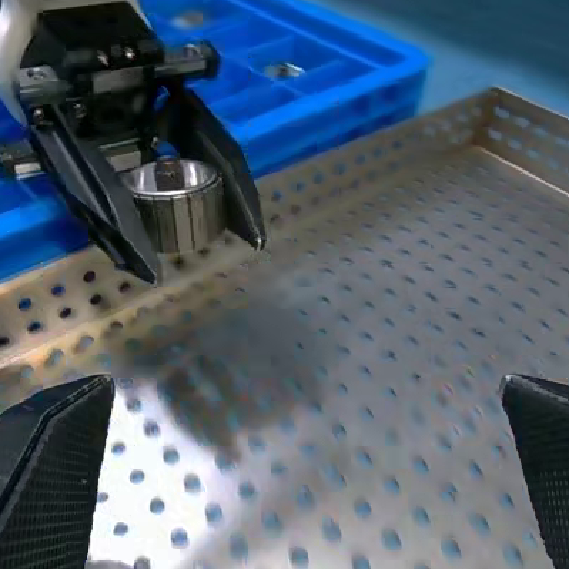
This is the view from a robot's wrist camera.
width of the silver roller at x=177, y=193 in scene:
3.2 cm
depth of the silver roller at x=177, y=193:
19.9 cm
